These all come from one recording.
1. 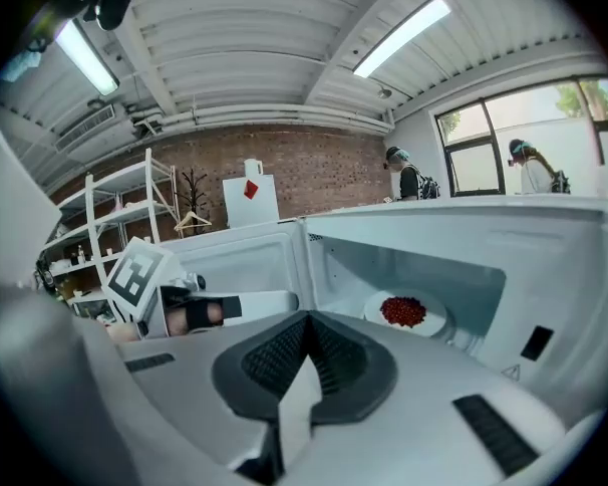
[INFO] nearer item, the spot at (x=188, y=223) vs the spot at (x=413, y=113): spot at (x=188, y=223)
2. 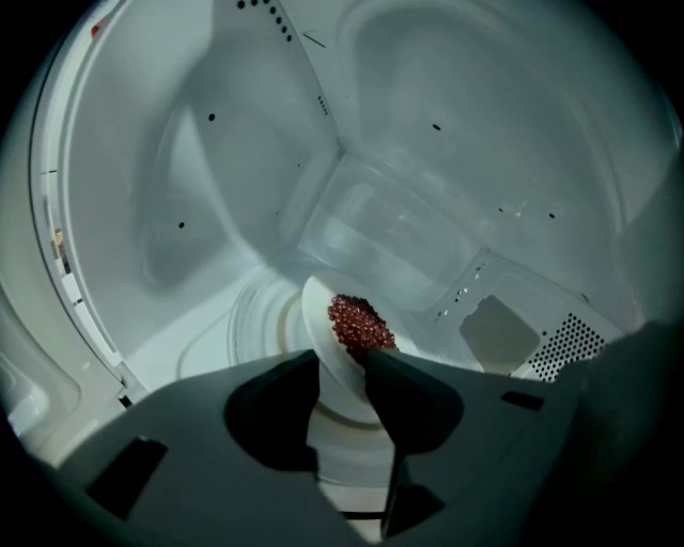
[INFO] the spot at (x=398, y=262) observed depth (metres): 0.27
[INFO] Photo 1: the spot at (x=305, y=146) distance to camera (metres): 1.96
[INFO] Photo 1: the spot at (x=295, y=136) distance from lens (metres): 1.90
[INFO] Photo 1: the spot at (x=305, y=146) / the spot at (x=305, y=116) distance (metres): 0.41
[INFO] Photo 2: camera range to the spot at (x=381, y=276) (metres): 0.28
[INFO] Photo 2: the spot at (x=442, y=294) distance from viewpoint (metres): 0.28
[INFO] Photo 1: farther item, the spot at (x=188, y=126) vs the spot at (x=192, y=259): spot at (x=188, y=126)
